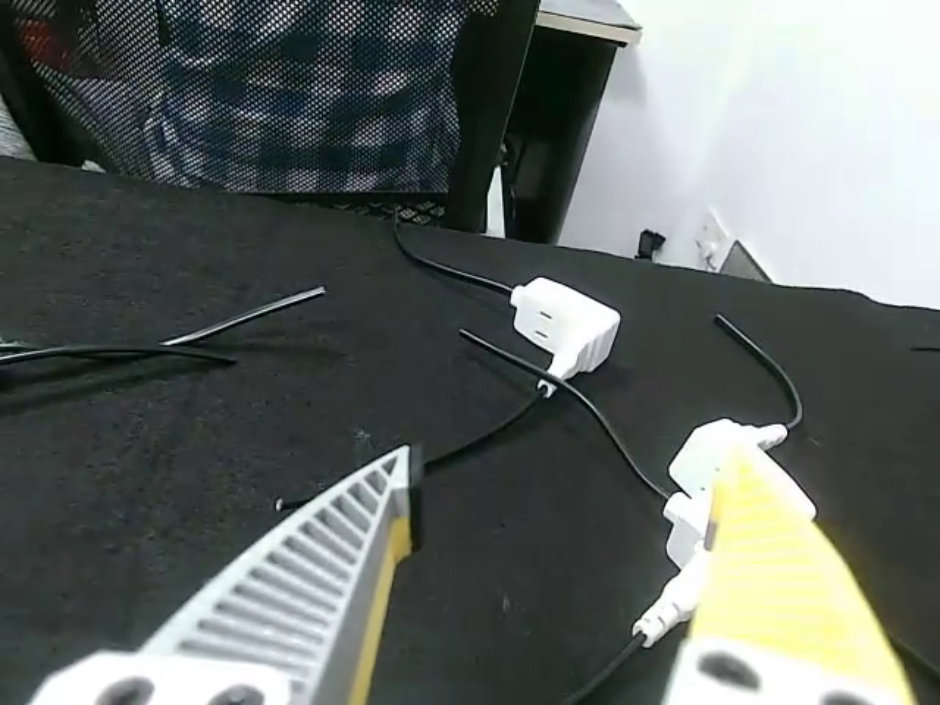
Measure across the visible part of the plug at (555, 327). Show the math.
Actual size ≈ 5.1 cm
Edges: (515, 307), (608, 354)
Size in the image = √((608 − 515)² + (354 − 307)²) = 104 px
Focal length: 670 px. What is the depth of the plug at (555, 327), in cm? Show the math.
Depth = focal length × actual size / size in the image = 670 × 5.1 / 104 = 32.9 cm
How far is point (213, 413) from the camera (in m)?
0.26
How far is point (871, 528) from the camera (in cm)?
27.9
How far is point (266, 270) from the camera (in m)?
0.35
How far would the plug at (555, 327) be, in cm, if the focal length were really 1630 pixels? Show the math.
Depth = focal length × actual size / size in the image = 1630 × 5.1 / 104 = 79.9 cm
